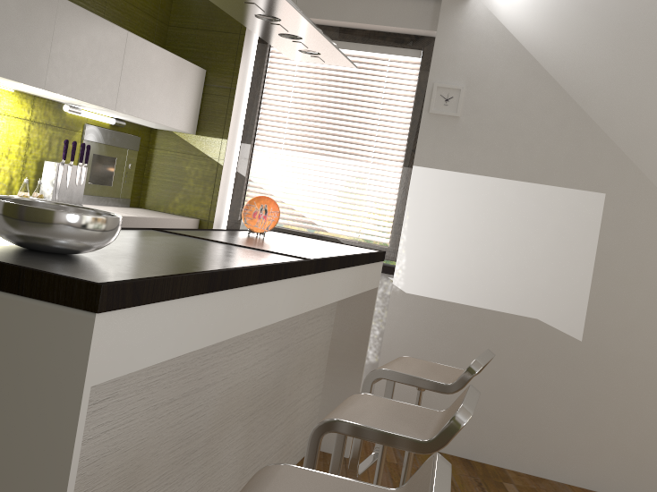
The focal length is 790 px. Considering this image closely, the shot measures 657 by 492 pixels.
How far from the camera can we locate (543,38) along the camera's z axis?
4.56 metres

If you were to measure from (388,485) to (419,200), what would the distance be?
165cm

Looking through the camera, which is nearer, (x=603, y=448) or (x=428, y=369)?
(x=428, y=369)

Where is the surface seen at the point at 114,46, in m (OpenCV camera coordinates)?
(-1.11, -1.03, 4.05)

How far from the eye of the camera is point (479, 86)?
4657mm

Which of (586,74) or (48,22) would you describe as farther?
(586,74)

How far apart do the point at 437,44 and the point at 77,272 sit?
11.7 ft

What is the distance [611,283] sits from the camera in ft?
14.8

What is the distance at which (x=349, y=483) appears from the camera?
70.4 inches

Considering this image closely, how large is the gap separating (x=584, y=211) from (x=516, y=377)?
1019 mm

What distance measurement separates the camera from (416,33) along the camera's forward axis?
4.97 metres

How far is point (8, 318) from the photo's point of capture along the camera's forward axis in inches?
58.4

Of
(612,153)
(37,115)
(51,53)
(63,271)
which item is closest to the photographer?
(63,271)

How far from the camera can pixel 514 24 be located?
15.1ft

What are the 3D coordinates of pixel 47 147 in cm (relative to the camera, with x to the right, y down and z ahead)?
(-151, -53, 421)

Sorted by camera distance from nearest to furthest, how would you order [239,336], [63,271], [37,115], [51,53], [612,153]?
[63,271] → [239,336] → [51,53] → [37,115] → [612,153]

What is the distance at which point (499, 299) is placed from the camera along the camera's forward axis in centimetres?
465

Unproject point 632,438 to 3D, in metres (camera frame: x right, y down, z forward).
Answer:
(1.68, 1.06, 4.49)

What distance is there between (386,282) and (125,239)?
106 inches

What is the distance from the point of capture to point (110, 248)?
82.8 inches

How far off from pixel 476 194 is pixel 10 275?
11.6 feet

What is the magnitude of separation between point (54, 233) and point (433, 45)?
3.74 m
